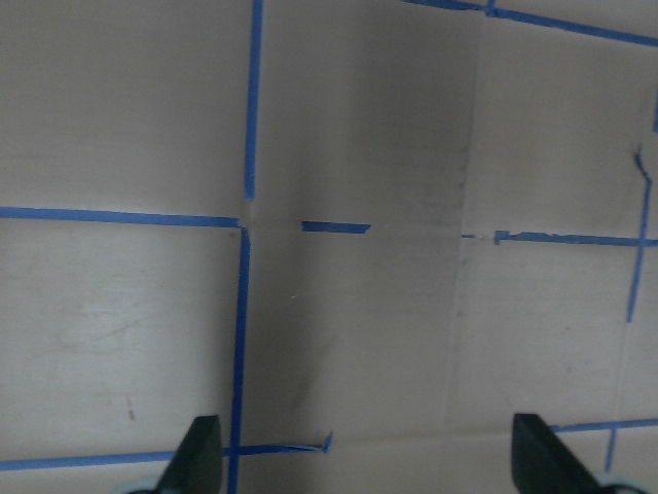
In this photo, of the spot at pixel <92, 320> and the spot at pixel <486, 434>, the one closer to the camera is the spot at pixel <92, 320>.
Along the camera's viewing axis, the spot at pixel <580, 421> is sixty centimetres out.
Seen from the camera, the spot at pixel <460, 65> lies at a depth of fifty-one centimetres.
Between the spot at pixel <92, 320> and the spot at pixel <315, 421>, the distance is twenty-five centimetres.
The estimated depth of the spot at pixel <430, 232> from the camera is fifty-two centimetres.
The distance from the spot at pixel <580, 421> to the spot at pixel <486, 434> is thirteen centimetres.
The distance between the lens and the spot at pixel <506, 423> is fifty-eight centimetres.
